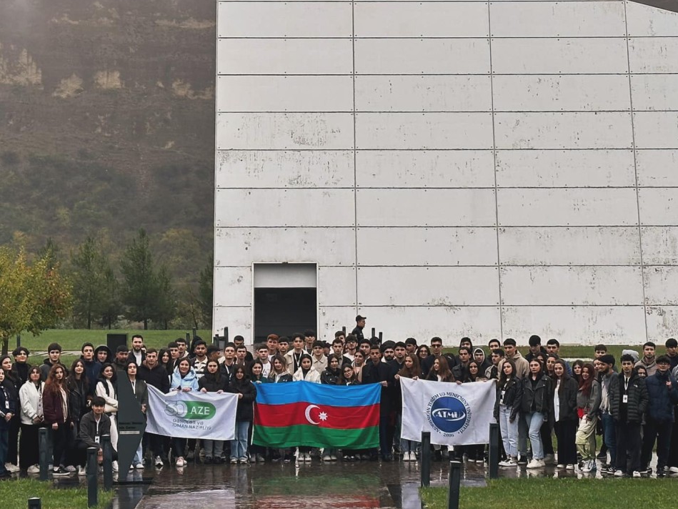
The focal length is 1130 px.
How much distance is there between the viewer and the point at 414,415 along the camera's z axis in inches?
746

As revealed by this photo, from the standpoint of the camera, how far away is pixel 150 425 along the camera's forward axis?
18.5m

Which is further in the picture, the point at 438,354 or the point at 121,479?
the point at 438,354

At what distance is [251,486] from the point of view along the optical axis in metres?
16.3

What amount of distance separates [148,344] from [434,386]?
36897mm

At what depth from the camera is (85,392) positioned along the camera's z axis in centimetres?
1794

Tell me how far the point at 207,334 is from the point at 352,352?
48.8 m

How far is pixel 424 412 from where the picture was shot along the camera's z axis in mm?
18913

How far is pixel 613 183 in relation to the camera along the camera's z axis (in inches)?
1748

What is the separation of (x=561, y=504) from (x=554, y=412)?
362 cm

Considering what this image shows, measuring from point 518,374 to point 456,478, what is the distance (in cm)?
599

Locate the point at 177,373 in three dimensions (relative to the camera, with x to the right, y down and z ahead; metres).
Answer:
(-2.73, 2.01, 19.01)

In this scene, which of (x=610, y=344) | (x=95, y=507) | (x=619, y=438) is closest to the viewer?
(x=95, y=507)

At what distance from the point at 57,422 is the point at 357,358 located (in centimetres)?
540

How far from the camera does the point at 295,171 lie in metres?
44.1

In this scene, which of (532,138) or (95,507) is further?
(532,138)

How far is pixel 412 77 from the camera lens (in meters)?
44.7

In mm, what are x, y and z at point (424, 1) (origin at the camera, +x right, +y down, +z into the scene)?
(3432, -10142, 45162)

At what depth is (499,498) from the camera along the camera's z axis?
15.0m

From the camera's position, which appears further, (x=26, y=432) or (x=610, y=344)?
(x=610, y=344)

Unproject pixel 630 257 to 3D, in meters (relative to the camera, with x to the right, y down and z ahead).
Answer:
(11.38, 0.10, 44.08)

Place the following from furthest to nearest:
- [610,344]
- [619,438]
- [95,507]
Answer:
[610,344], [619,438], [95,507]

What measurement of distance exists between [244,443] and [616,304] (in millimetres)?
28067
